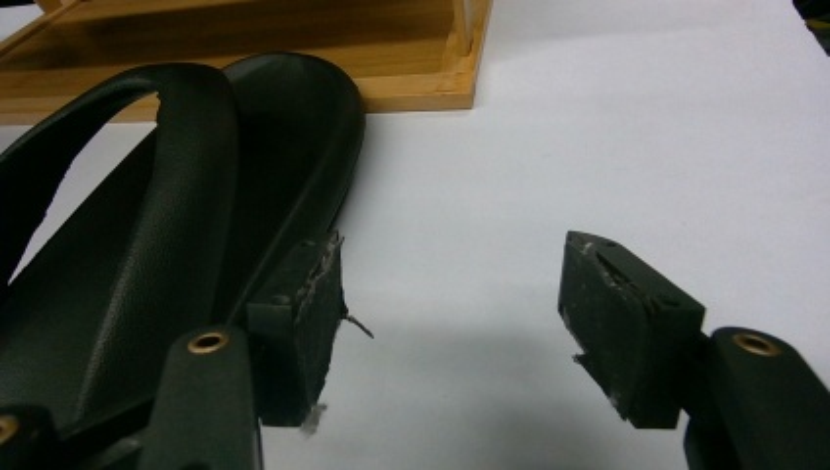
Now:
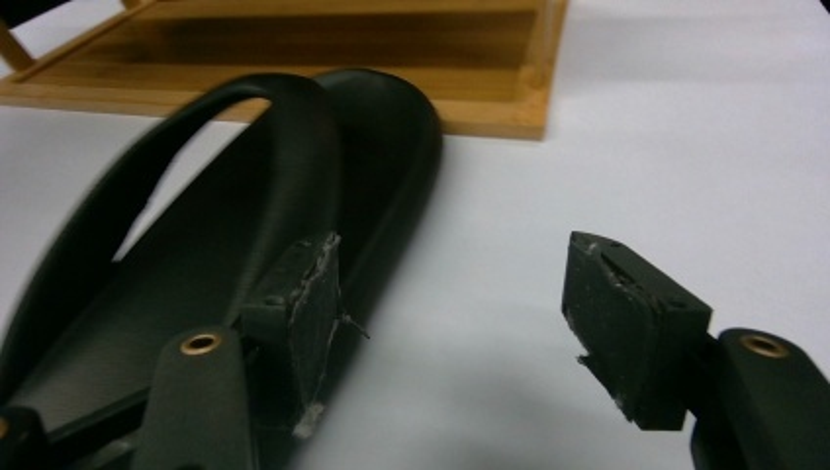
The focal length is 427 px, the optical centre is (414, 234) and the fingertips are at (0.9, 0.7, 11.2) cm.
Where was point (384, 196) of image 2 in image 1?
[299, 184]
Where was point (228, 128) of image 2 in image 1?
[138, 130]
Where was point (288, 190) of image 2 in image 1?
[171, 188]
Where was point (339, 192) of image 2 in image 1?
[237, 184]
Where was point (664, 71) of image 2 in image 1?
[594, 25]
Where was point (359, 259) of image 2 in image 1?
[269, 249]
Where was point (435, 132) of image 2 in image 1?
[357, 111]
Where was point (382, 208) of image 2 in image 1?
[297, 196]
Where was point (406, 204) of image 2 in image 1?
[322, 189]
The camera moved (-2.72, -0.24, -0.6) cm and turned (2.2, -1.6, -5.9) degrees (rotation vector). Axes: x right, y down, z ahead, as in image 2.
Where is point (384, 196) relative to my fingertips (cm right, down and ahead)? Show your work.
Same point in image 1: (299, 184)
Lens distortion: small
Corrected for the turn = (299, 184) rotated by (-2.2, 1.6, 5.9) degrees = (317, 190)
Parallax in x = 317 - 384 = -67 px
Pixels from centre = 317 - 414 = -97 px
Depth = (focal length * move right - pixels from centre * move ahead) / parallax = (427 * (-2.72) - (-97) * (-0.6)) / (-67) = (-1161.44 - 58.2) / (-67) = -1219.64 / (-67) = 18.2 cm
Right of the camera = (x - centre x) * depth / focal length = (384 - 414) * 18.2 / 427 = -1.3 cm
Down from the camera = (y - centre y) * depth / focal length = (196 - 234) * 18.2 / 427 = -1.6 cm
Offset = (right, down, depth) - fingertips = (-1.3, -1.6, 18.2) - (0.9, 0.7, 11.2) = (-2.2, -2.3, 7.0) cm
Between the fingers? no
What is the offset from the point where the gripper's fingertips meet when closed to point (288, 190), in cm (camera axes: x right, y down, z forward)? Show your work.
Same point in image 1: (171, 188)
Lens distortion: small
Corrected for the turn = (171, 188) rotated by (-2.2, 1.6, 5.9) degrees = (193, 181)
Parallax in x = 193 - 288 = -95 px
Pixels from centre = 193 - 414 = -221 px
Depth = (focal length * move right - pixels from centre * move ahead) / parallax = (427 * (-2.72) - (-221) * (-0.6)) / (-95) = (-1161.44 - 132.6) / (-95) = -1294.04 / (-95) = 13.6 cm
Right of the camera = (x - centre x) * depth / focal length = (288 - 414) * 13.6 / 427 = -4.0 cm
Down from the camera = (y - centre y) * depth / focal length = (190 - 234) * 13.6 / 427 = -1.4 cm
Offset = (right, down, depth) - fingertips = (-4.0, -1.4, 13.6) - (0.9, 0.7, 11.2) = (-4.9, -2.1, 2.4) cm
Between the fingers? no
